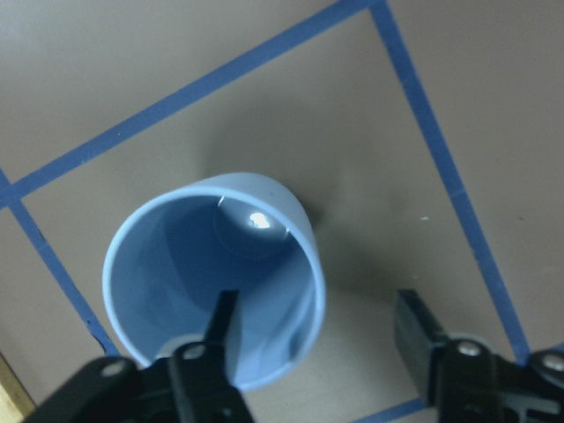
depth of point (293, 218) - 6.1 inches
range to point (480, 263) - 9.5 inches
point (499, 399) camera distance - 3.3 inches
